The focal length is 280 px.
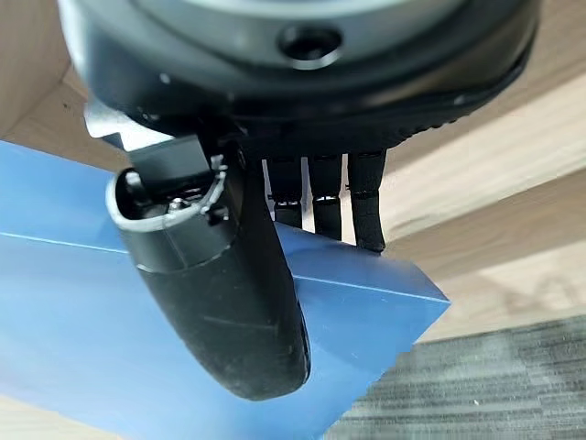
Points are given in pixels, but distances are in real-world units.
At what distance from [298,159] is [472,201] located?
0.692 feet

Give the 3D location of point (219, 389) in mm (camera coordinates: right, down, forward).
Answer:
(-43, 94, 163)

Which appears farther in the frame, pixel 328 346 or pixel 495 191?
pixel 495 191

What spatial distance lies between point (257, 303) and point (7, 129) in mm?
556

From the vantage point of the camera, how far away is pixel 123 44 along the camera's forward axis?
0.042m

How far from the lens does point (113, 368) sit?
0.155 meters

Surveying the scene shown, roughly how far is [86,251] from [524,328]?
0.685 metres

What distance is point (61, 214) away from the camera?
10.7 centimetres

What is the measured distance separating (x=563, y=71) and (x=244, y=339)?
359 millimetres

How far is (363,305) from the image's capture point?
11.3 cm

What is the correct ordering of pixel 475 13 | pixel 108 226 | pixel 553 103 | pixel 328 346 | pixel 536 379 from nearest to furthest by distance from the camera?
pixel 475 13, pixel 108 226, pixel 328 346, pixel 553 103, pixel 536 379

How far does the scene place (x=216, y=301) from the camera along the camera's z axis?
0.066 meters

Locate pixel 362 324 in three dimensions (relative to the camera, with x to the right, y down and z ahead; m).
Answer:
(0.030, 0.042, 0.121)

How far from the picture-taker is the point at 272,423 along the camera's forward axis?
192mm

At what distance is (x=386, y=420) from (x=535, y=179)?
24.36 inches

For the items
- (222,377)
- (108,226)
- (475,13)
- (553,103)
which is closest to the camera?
(475,13)

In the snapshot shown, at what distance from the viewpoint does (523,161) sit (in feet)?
0.798

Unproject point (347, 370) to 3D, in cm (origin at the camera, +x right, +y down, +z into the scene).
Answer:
(2.9, 7.5, 14.6)

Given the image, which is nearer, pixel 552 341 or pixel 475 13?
pixel 475 13

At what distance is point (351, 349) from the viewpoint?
134 millimetres

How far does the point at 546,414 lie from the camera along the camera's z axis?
1.496 ft

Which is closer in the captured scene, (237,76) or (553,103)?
(237,76)

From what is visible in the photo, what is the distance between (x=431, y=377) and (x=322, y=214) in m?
0.624
